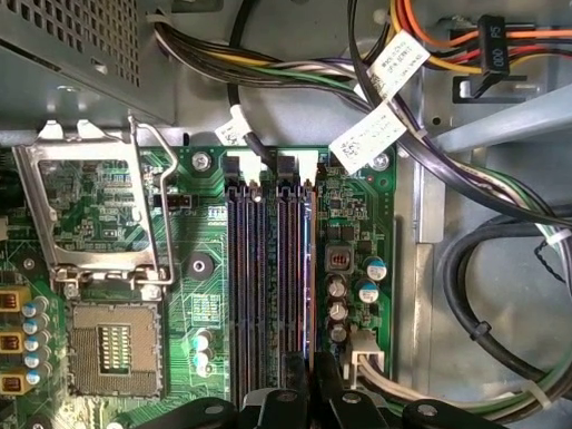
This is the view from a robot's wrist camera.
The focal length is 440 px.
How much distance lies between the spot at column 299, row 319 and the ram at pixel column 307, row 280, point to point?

Somewhere around 0.6 in.

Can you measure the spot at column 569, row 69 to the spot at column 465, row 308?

My estimate is 4.1 in.

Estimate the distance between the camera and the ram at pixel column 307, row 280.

Close to 6.7 in.

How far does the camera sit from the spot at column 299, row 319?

I'd estimate 6.8 in.

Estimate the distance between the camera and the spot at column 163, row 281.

7.1 in or so.

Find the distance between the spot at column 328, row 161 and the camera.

I'd estimate 7.1 in.

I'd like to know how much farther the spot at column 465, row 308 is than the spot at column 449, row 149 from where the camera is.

Close to 1.0 in.

